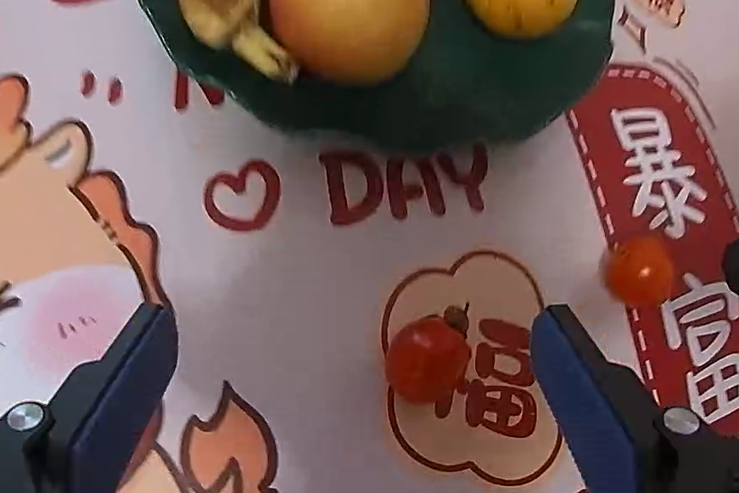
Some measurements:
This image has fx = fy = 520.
(1) Let's figure out how wide the dark red tomato at (428, 355) is.
[a] 0.028 m
[b] 0.017 m
[c] 0.048 m
Solution: [a]
(2) Between the dark red tomato at (428, 355) and the plate, which is further from where the shot was taken?
[a] the dark red tomato
[b] the plate
Solution: [b]
